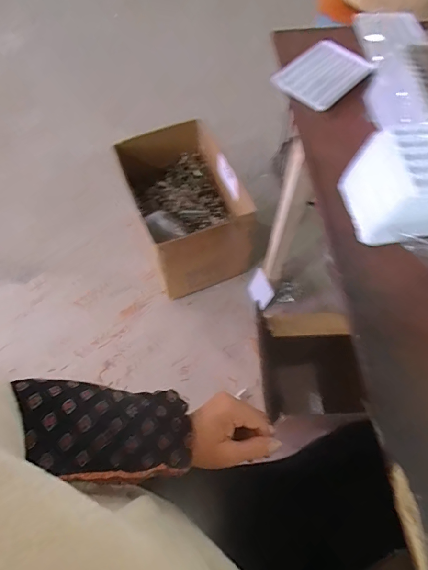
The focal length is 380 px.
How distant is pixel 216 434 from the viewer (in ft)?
1.331

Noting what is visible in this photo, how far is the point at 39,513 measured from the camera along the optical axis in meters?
0.181

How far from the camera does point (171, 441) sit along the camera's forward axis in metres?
0.401

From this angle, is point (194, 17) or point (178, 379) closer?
point (178, 379)

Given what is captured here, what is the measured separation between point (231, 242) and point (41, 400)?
73.5 cm

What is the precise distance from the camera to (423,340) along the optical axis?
412 mm

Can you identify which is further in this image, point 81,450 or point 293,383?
point 293,383

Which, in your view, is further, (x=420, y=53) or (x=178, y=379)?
(x=178, y=379)

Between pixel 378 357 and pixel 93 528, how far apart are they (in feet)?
1.048

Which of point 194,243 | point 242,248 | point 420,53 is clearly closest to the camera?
point 420,53

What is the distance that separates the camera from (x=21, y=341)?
112.2 cm

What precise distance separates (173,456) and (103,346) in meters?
0.785

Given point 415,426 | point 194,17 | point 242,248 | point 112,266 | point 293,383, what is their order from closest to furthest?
1. point 415,426
2. point 293,383
3. point 242,248
4. point 112,266
5. point 194,17

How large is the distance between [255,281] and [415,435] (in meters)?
0.796

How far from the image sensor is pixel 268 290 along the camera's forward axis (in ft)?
3.677

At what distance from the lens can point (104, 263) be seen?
1.287 metres

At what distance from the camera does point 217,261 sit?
1.098 m

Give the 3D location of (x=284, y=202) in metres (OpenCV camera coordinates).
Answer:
(0.153, -0.179, 0.819)

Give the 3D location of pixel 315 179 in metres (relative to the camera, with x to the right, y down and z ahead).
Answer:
(0.138, -0.144, 0.512)

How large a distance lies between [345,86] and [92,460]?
1.927 ft

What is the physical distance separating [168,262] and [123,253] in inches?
14.54

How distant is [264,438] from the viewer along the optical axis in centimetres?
41.1

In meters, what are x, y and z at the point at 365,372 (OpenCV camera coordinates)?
(0.150, 0.087, 0.380)
